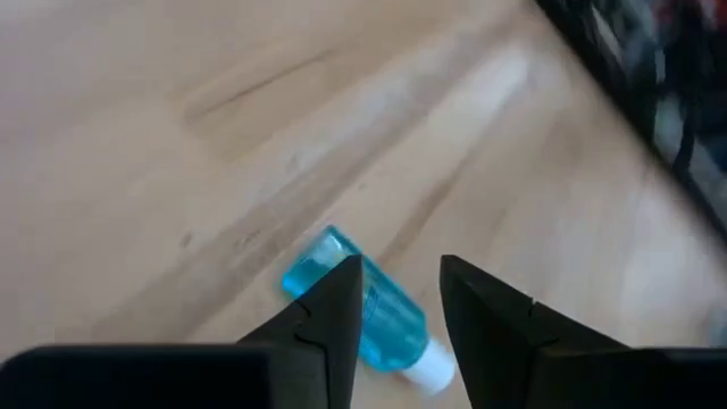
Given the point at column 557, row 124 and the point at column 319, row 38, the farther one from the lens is the point at column 557, row 124.
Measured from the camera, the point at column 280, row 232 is 6.6 inches away.
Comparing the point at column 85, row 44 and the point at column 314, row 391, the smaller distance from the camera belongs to the point at column 314, row 391.
